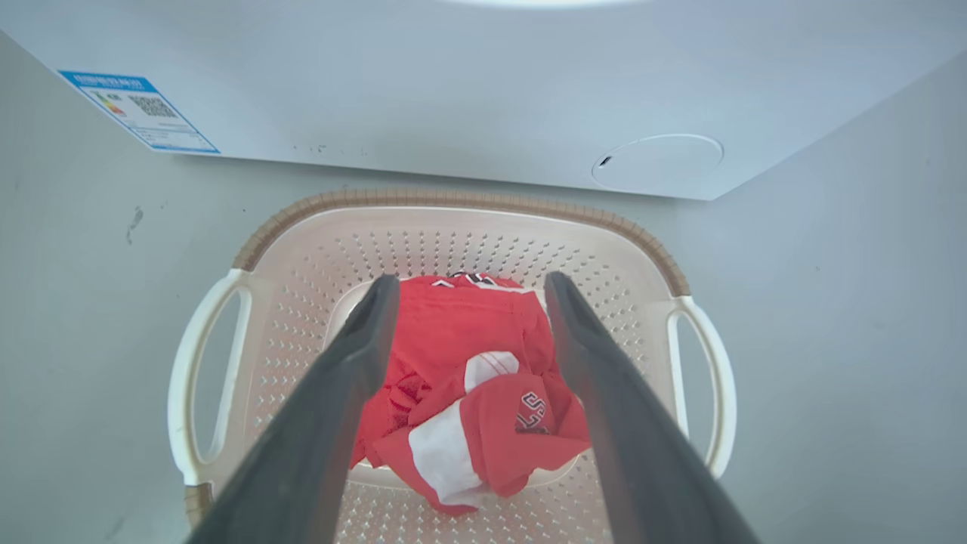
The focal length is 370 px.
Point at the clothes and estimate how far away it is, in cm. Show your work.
Pixel: (468, 341)
Endpoints: (451, 515), (518, 284)
Size in the image = √((518 - 451)² + (515 - 284)²) = 241 px
Actual size ≈ 19.1 cm
Distance from the camera = focal length × actual size / size in the image = 370 × 19.1 / 241 = 29.3 cm
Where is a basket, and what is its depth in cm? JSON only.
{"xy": [453, 198], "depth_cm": 25.9}
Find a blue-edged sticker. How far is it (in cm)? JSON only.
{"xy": [140, 112], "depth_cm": 31.9}
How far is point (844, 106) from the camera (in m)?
0.256
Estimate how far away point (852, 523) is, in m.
0.366
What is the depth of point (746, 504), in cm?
36.2
